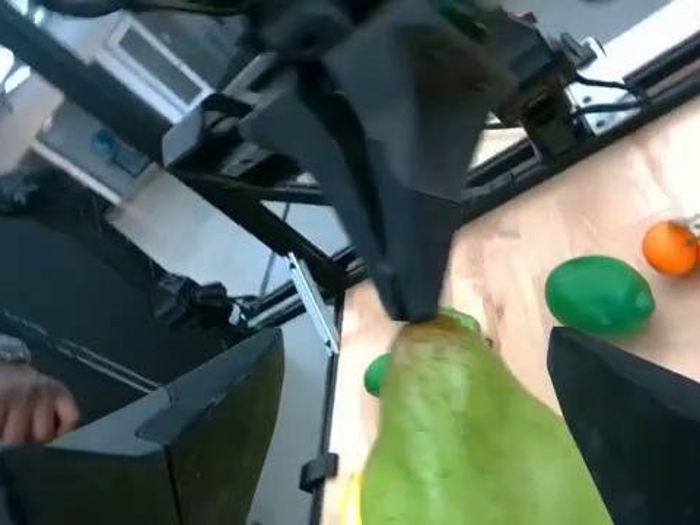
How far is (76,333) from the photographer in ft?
6.672

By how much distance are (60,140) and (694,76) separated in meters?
5.813

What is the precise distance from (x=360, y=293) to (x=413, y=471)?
1.828ft

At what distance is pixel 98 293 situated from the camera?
2153 millimetres

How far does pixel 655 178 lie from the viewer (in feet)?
1.445

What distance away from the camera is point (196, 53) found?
5176 millimetres

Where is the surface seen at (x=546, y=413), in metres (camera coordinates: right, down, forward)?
(0.054, 0.042, 0.127)

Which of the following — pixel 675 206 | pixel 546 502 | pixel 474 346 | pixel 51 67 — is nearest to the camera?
pixel 546 502

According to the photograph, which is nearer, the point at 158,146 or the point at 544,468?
the point at 544,468

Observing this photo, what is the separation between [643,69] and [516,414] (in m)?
0.534

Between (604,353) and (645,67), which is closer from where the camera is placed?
(604,353)

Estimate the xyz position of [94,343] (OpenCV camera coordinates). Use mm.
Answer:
(-1100, 350, 2065)

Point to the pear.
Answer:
(486, 429)

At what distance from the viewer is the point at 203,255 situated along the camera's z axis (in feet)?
12.582

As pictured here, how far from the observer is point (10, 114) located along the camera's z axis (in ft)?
15.977

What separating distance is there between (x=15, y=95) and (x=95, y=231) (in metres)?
5.272

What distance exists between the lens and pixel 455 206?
0.469ft

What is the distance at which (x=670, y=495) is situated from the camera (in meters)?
0.067
